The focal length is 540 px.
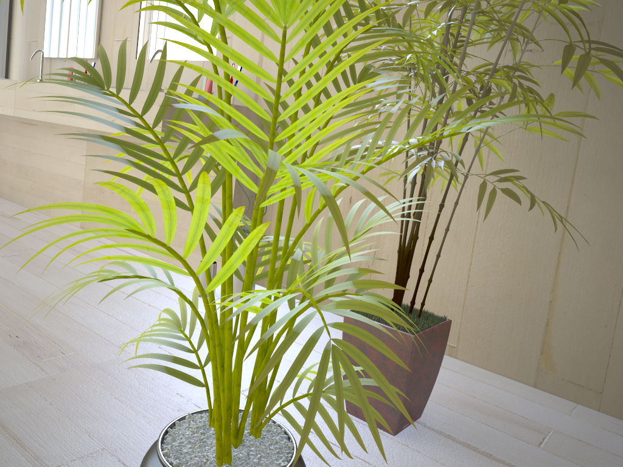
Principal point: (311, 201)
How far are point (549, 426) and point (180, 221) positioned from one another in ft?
5.67

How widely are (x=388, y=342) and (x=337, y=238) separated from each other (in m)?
0.89

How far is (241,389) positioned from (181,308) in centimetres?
54

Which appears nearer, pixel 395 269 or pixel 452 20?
pixel 452 20

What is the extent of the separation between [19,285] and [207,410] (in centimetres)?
143

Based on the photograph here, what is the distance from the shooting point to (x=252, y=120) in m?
2.31

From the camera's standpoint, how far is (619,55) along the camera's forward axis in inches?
43.4

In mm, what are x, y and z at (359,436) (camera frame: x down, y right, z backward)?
(331, 67, -755)

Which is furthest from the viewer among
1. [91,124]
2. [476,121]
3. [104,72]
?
[91,124]

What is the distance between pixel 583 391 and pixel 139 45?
2.62 meters

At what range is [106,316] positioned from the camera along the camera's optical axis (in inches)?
71.3

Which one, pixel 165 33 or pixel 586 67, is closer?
pixel 586 67

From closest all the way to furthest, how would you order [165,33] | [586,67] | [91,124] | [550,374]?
[586,67] < [550,374] < [91,124] < [165,33]

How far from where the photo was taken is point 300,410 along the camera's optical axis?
0.80 m

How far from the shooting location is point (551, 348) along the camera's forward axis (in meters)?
1.65

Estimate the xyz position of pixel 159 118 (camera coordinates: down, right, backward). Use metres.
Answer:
(-0.12, -0.23, -0.81)

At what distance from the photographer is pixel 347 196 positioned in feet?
6.90

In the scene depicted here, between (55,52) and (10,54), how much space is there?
2.31 ft

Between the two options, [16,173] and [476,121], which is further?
[16,173]

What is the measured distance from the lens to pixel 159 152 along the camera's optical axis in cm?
262

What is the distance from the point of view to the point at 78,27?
327cm

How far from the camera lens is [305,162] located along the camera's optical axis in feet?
2.38

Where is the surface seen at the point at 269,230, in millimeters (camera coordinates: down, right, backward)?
(127, -185, -2360)
